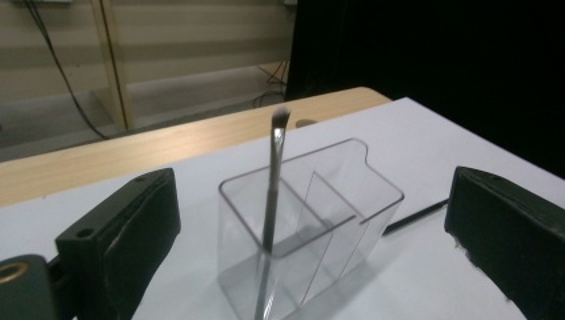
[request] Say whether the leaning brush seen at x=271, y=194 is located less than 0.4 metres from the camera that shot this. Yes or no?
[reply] yes
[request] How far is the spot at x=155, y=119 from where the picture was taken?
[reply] 1.503 metres
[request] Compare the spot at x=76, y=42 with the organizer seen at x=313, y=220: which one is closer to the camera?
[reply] the organizer seen at x=313, y=220
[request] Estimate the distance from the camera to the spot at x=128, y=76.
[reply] 1.280 metres
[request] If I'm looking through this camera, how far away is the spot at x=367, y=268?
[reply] 0.261 metres
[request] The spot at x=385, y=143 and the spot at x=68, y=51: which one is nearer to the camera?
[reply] the spot at x=385, y=143
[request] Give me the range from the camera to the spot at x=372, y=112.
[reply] 0.511 metres
